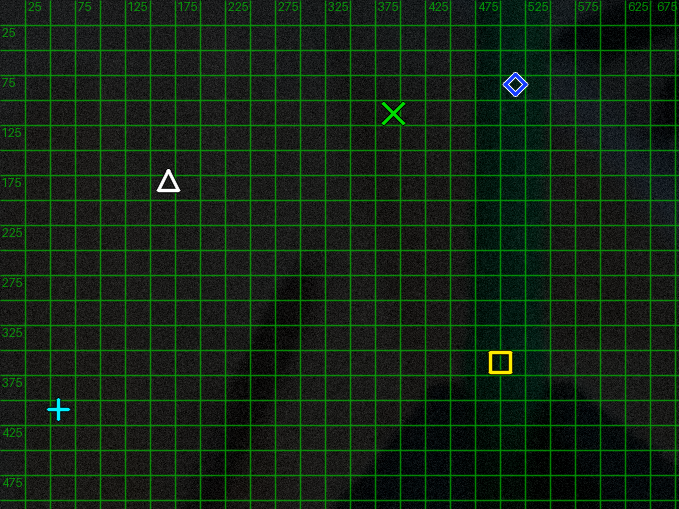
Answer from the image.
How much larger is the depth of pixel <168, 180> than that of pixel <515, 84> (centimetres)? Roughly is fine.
Approximately 17 centimeters.
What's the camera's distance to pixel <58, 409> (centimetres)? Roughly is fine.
Approximately 26 centimeters.
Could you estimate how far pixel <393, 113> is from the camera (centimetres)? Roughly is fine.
Approximately 24 centimeters.
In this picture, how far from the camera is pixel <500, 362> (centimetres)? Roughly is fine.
Approximately 9 centimeters.
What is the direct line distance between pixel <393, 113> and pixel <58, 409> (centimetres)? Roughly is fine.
Approximately 14 centimeters.
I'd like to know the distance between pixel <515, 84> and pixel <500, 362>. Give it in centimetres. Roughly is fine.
Approximately 4 centimeters.
